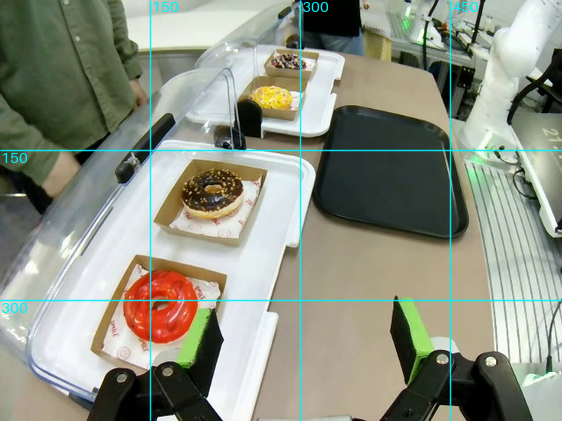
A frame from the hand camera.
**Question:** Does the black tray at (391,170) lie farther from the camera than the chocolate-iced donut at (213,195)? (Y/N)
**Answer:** Y

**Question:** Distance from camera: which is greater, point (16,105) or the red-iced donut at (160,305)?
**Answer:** In this photo, of point (16,105) and the red-iced donut at (160,305), the more distant one is point (16,105).

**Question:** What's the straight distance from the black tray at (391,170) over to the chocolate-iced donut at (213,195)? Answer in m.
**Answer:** Taking depth into account, the black tray at (391,170) and the chocolate-iced donut at (213,195) are 0.317m apart.

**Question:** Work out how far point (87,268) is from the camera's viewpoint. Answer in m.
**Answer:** The distance from the camera to point (87,268) is 0.402m.

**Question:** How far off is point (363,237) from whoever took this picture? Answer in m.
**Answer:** Relative to the camera, point (363,237) sits at a depth of 0.452m.

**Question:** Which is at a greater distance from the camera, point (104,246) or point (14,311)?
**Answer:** Of the pair point (104,246) and point (14,311), the one farther out is point (104,246).

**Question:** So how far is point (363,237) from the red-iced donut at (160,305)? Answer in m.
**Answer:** A straight line from point (363,237) to the red-iced donut at (160,305) would be 0.293m long.

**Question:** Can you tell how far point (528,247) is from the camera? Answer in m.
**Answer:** The photo places point (528,247) at a depth of 0.606m.

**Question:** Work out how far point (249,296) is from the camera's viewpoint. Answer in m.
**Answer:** The depth at point (249,296) is 0.383m.

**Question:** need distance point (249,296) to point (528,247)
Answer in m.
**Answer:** The estimated distance from point (528,247) to point (249,296) is 0.678m.

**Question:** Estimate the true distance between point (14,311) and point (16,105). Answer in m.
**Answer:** The Euclidean distance from point (14,311) to point (16,105) measures 0.506m.

